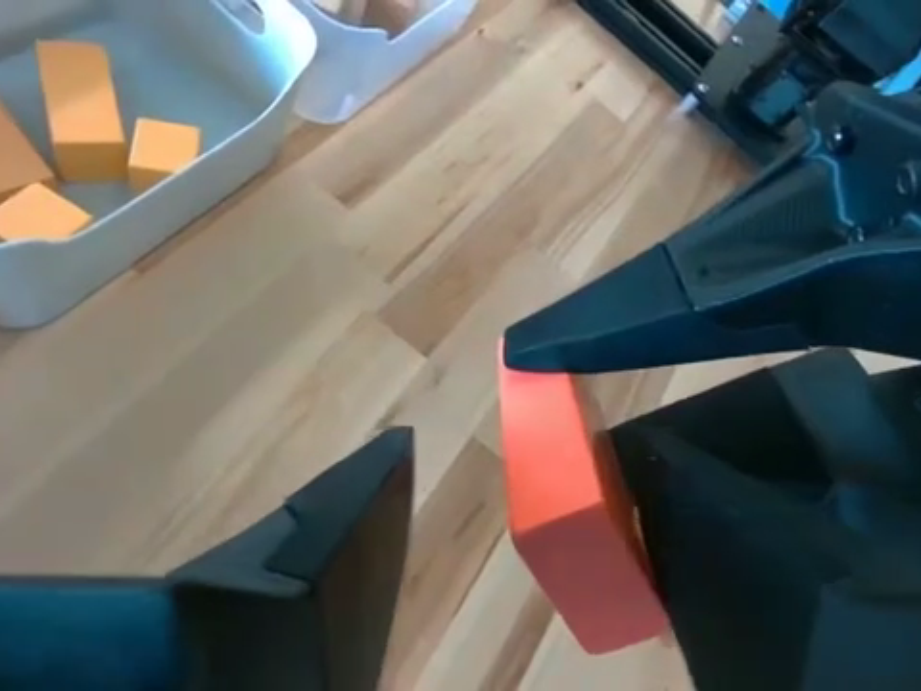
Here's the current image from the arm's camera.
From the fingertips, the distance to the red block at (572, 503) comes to 20 millimeters.
